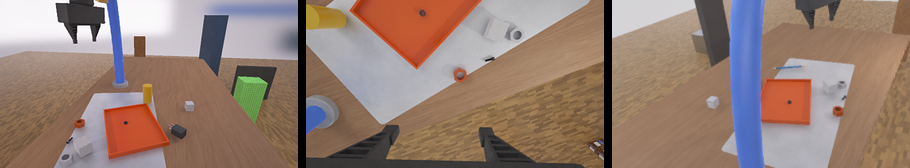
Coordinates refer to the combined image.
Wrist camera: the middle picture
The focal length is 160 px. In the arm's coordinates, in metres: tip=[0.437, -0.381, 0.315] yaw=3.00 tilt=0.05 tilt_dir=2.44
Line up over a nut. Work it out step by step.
Nut: at (462, 78)
Where the gripper would land: (444, 57)
Gap right in the picture ~ 0.045 m
Gap up in the picture ~ -0.052 m
Picture right, in the arm's axes = (cos(yaw), sin(yaw)) = (cos(3.00), sin(3.00)) = (-0.990, 0.141)
Picture up, in the arm's axes = (-sin(yaw), cos(yaw)) = (-0.141, -0.990)
Move = gap right * picture right + gap up * picture up = 0.045 * (-0.990, 0.141) + (-0.052) * (-0.141, -0.990) = (-0.037, 0.058) m
Target = tip + move = (0.437, -0.381) + (-0.037, 0.058) = (0.400, -0.323) m
Length of the move = sqrt((-0.037)**2 + 0.058**2) = 0.069 m
Lined up to begin with (within 0.02 m)? 0.069 >= 0.02, so no
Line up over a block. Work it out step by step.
Block: at (496, 29)
Where the gripper would land: (444, 57)
Gap right in the picture ~ 0.112 m
Gap up in the picture ~ 0.067 m
Picture right, in the arm's axes = (cos(yaw), sin(yaw)) = (cos(3.00), sin(3.00)) = (-0.990, 0.141)
Picture up, in the arm's axes = (-sin(yaw), cos(yaw)) = (-0.141, -0.990)
Move = gap right * picture right + gap up * picture up = 0.112 * (-0.990, 0.141) + 0.067 * (-0.141, -0.990) = (-0.120, -0.051) m
Target = tip + move = (0.437, -0.381) + (-0.120, -0.051) = (0.317, -0.432) m
Length of the move = sqrt((-0.120)**2 + (-0.051)**2) = 0.130 m
Lined up to begin with (within 0.02 m)? 0.130 >= 0.02, so no
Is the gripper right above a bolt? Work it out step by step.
Bolt: at (490, 59)
Where the gripper would land: (444, 57)
Gap right in the picture ~ 0.111 m
Gap up in the picture ~ -0.002 m
Picture right, in the arm's axes = (cos(yaw), sin(yaw)) = (cos(3.00), sin(3.00)) = (-0.990, 0.141)
Picture up, in the arm's axes = (-sin(yaw), cos(yaw)) = (-0.141, -0.990)
Move = gap right * picture right + gap up * picture up = 0.111 * (-0.990, 0.141) + (-0.002) * (-0.141, -0.990) = (-0.110, 0.018) m
Target = tip + move = (0.437, -0.381) + (-0.110, 0.018) = (0.327, -0.363) m
Length of the move = sqrt((-0.110)**2 + 0.018**2) = 0.111 m
Lined up (within 0.02 m)? 0.111 >= 0.02, so no
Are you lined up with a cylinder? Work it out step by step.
Cylinder: at (324, 18)
Where the gripper would land: (444, 57)
Gap right in the picture ~ -0.222 m
Gap up in the picture ~ 0.081 m
Picture right, in the arm's axes = (cos(yaw), sin(yaw)) = (cos(3.00), sin(3.00)) = (-0.990, 0.141)
Picture up, in the arm's axes = (-sin(yaw), cos(yaw)) = (-0.141, -0.990)
Move = gap right * picture right + gap up * picture up = -0.222 * (-0.990, 0.141) + 0.081 * (-0.141, -0.990) = (0.208, -0.111) m
Target = tip + move = (0.437, -0.381) + (0.208, -0.111) = (0.645, -0.492) m
Length of the move = sqrt(0.208**2 + (-0.111)**2) = 0.236 m
Lined up (within 0.02 m)? 0.236 >= 0.02, so no
